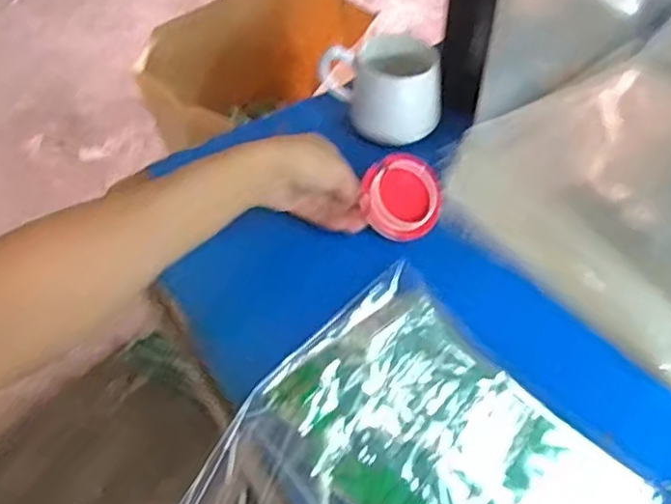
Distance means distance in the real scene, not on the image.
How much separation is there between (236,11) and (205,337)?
0.55 meters

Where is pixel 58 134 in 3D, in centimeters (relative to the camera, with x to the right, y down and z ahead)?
(-71.2, -30.8, 169.7)

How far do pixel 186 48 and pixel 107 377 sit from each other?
721 millimetres

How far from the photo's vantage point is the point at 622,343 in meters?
0.51

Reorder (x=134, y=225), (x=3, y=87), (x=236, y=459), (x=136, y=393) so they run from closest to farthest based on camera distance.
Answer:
(x=134, y=225) < (x=236, y=459) < (x=136, y=393) < (x=3, y=87)

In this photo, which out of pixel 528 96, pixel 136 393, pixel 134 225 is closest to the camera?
pixel 134 225

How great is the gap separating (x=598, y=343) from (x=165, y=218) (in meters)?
0.36

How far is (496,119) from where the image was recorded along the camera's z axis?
0.64 meters

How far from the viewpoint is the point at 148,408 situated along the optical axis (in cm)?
130.2

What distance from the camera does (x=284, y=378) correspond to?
0.50 m

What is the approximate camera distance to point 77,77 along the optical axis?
1903 millimetres

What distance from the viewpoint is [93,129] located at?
1.72 meters

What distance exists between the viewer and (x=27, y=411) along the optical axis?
51.59 inches

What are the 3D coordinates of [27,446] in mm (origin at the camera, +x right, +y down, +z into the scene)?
(-587, 373, 1293)

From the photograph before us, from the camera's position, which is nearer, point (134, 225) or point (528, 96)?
point (134, 225)

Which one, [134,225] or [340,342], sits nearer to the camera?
[134,225]

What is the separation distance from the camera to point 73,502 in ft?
4.03

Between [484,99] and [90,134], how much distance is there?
1372mm

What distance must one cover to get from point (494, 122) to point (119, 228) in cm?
39.2

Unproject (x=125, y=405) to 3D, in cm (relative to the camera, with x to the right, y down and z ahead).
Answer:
(-41.6, 30.4, 131.8)

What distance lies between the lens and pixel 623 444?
47.0cm

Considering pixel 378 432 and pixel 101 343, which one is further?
pixel 101 343

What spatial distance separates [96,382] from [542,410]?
1.10m
